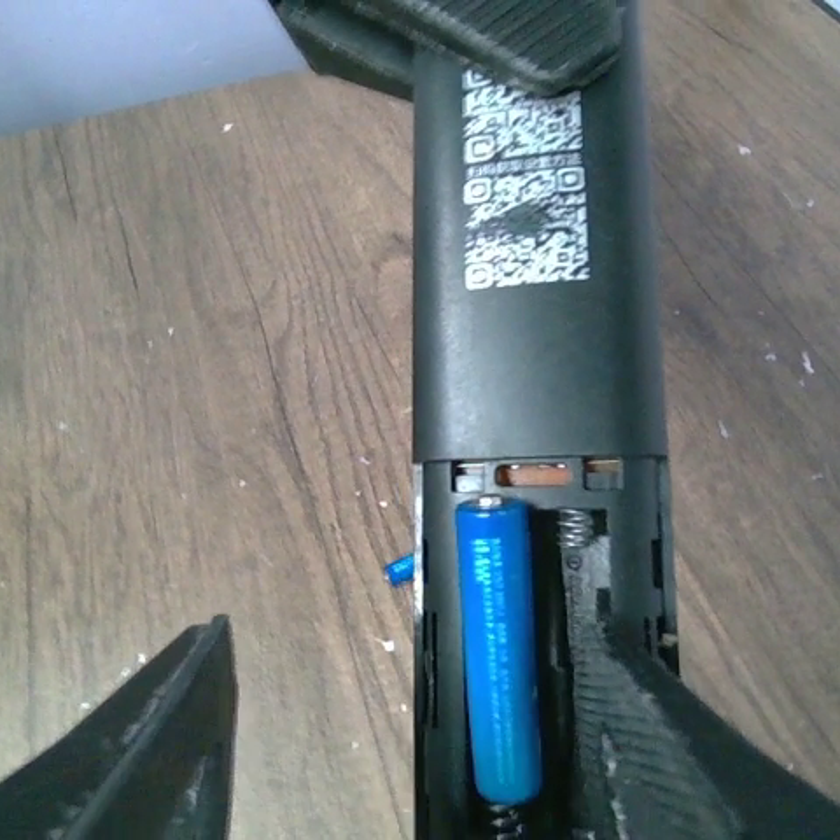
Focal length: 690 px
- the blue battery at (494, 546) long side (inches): 1.6
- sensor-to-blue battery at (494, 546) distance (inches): 3.7
